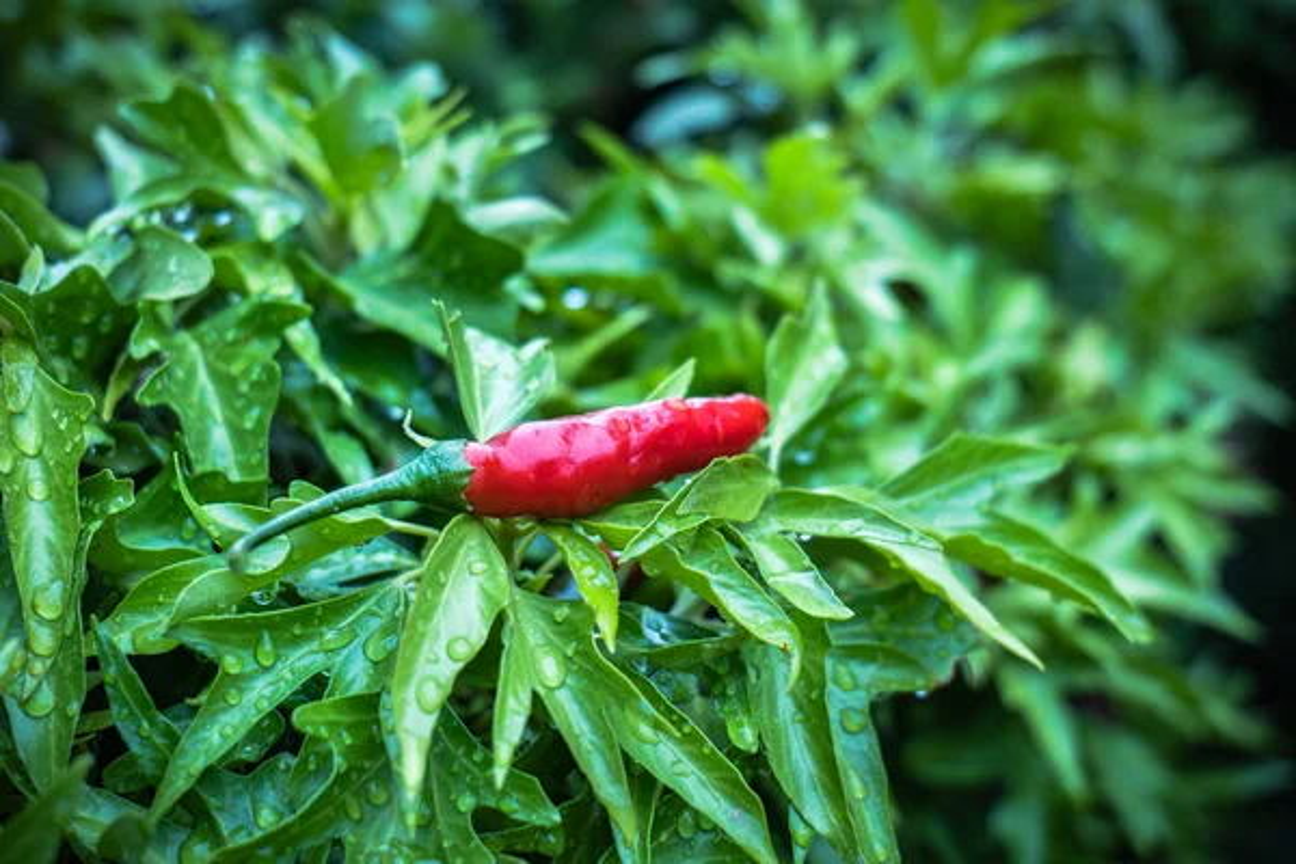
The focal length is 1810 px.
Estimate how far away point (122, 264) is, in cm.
29.4
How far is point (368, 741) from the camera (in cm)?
24.2
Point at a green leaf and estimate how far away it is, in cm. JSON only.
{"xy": [443, 636], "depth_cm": 23.9}
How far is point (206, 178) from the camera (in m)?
0.314
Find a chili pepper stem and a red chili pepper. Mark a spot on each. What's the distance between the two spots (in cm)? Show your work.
Chili pepper stem: pixel (381, 489), depth ≈ 24.9 cm
Red chili pepper: pixel (549, 465), depth ≈ 25.8 cm
Offset in the image plane ≈ 2.3 cm
Depth offset = 25.8 − 24.9 = 0.9 cm
Total distance = √(offset in the image plane² + depth offset²) = √(2.3² + 0.9²) = 2.5 cm
